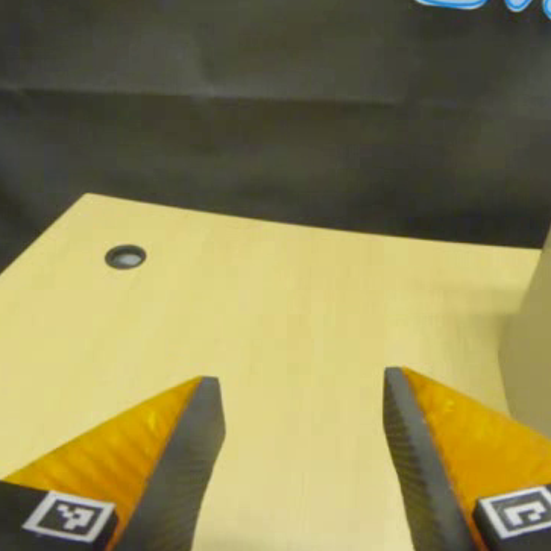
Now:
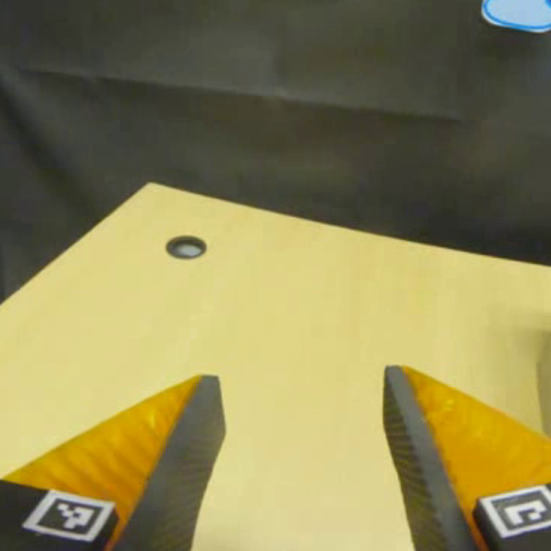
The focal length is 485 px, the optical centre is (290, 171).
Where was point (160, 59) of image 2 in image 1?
[84, 65]
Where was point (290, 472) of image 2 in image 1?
[255, 479]
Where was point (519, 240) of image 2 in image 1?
[468, 222]
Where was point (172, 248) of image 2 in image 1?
[112, 258]
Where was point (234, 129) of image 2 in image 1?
[165, 131]
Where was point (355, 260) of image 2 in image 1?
[300, 255]
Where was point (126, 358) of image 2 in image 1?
[76, 375]
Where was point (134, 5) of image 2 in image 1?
[55, 11]
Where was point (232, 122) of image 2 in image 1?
[163, 123]
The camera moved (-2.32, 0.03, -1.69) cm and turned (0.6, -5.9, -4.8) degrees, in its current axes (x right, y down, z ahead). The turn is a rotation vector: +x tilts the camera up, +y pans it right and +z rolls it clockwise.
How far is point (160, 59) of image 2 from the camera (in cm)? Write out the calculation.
Match in image 1: (84, 65)
Lens distortion: too large to triangulate
Depth by eye ~ 78.3 cm
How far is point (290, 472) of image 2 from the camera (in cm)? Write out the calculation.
Match in image 1: (255, 479)
Lens distortion: too large to triangulate
Depth by eye ~ 40.0 cm
